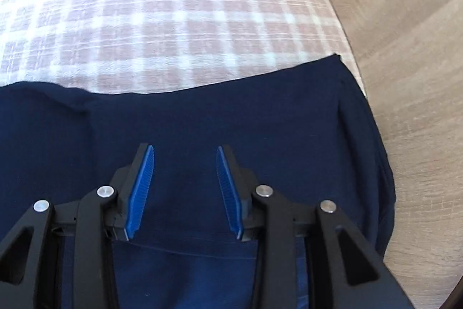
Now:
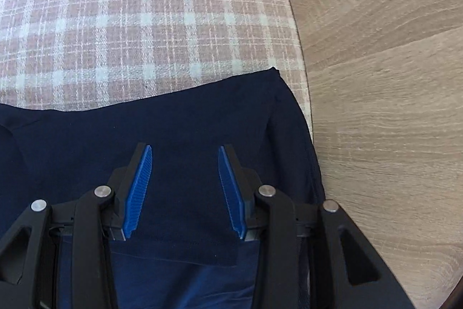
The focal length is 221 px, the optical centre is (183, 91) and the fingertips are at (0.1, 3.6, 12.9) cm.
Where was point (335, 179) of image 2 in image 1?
[399, 156]
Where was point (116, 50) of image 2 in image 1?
[196, 41]
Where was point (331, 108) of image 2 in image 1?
[384, 90]
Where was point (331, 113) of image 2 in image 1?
[385, 95]
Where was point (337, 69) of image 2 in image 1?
[383, 53]
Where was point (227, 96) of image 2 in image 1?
[301, 79]
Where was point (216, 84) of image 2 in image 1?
[291, 69]
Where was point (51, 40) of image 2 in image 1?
[128, 31]
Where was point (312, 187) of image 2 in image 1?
[382, 165]
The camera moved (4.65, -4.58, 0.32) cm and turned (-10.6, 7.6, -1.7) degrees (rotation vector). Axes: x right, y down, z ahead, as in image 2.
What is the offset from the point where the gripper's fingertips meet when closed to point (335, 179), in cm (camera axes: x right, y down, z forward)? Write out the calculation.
Same point in image 1: (399, 156)
Lens distortion: too large to triangulate
Estimated depth ≈ 17.5 cm
Right of the camera ≈ 15.7 cm
Down from the camera ≈ 9.1 cm
Offset = (right, down, depth) - fingertips = (15.7, 9.1, 17.5) - (0.1, 3.6, 12.9) = (15.6, 5.5, 4.6) cm
Is that point where the fingertips would close? no
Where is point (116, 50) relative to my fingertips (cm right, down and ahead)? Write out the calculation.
Same point in image 1: (196, 41)
Lens distortion: small
With the camera's turn undone = (196, 41) rotated by (10.6, -7.6, 1.7) degrees = (169, -4)
Disparity in y = -4 - 50 = -54 px
Pixels from centre = -4 - 91 = -95 px
Depth = (focal length · move down - pixels from centre · move ahead) / disparity = (221 · (-4.58) - (-95) · 0.32) / (-54) = (-1012.18 - (-30.4)) / (-54) = -981.78 / (-54) = 18.2 cm
Right of the camera ≈ -5.8 cm
Down from the camera ≈ -3.5 cm
Offset = (right, down, depth) - fingertips = (-5.8, -3.5, 18.2) - (0.1, 3.6, 12.9) = (-5.9, -7.1, 5.3) cm
Is that point where the fingertips would close? no
